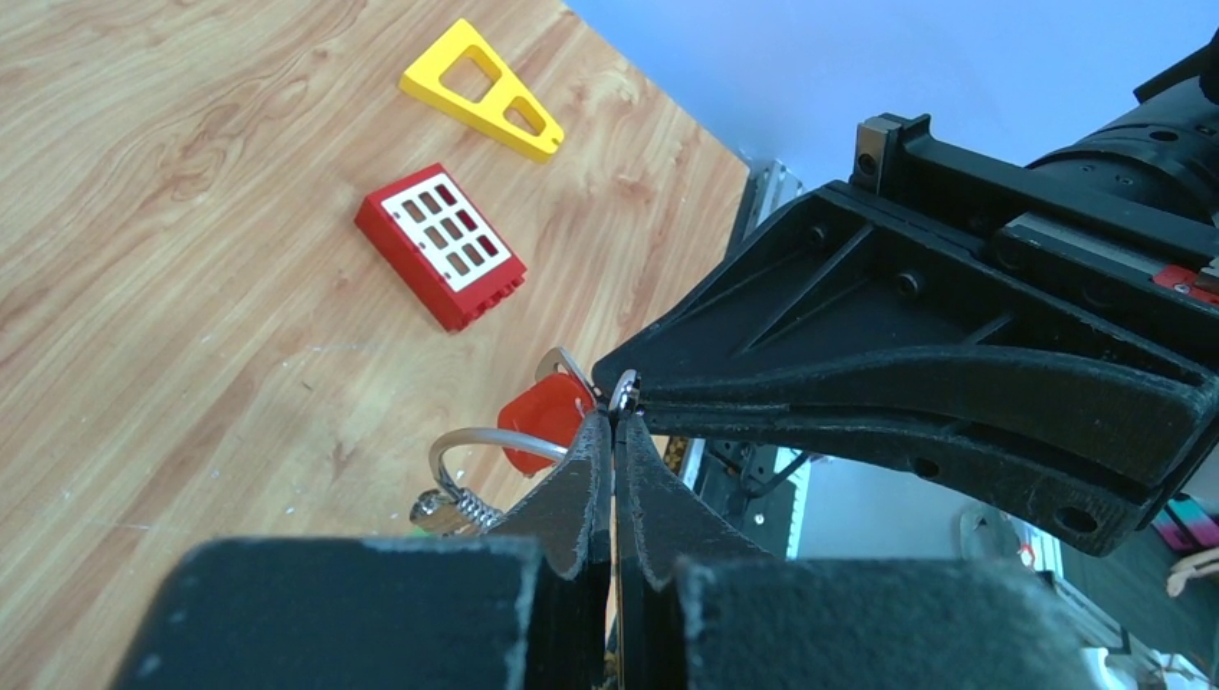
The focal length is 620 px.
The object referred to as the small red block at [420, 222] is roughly 100mm long.
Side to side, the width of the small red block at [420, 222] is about 68mm.
